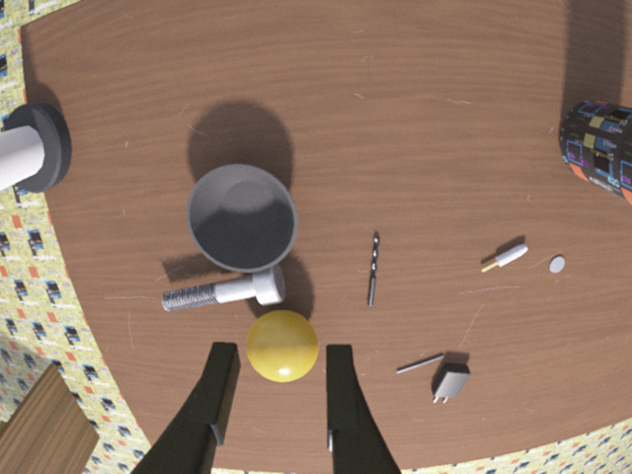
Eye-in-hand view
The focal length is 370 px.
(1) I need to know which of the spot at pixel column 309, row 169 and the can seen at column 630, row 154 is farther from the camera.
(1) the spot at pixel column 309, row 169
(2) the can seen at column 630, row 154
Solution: 1
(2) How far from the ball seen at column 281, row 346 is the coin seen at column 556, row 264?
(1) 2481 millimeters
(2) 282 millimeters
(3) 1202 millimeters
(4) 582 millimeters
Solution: 2
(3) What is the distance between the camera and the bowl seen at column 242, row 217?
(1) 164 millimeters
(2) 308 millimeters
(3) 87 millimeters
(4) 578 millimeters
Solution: 2
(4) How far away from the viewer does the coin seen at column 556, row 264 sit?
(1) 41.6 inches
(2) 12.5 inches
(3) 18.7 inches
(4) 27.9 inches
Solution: 2
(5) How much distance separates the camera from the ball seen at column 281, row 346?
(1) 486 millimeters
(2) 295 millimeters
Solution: 2
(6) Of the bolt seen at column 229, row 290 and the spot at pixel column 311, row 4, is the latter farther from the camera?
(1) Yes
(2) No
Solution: 2
